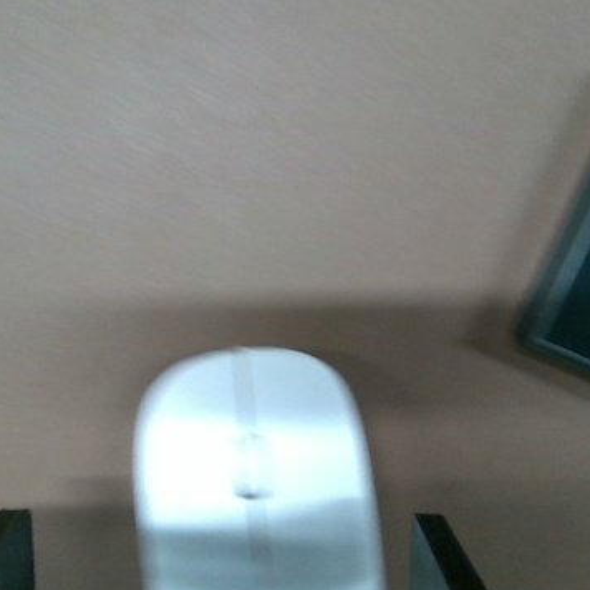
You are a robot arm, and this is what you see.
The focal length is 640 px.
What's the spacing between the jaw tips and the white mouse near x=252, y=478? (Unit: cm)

1.6 cm

